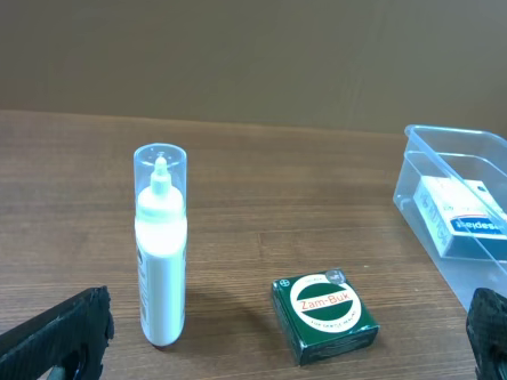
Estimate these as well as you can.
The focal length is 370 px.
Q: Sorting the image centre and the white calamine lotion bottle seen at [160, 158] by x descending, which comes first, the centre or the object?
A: The centre.
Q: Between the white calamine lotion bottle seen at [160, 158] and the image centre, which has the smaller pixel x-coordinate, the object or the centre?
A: The object.
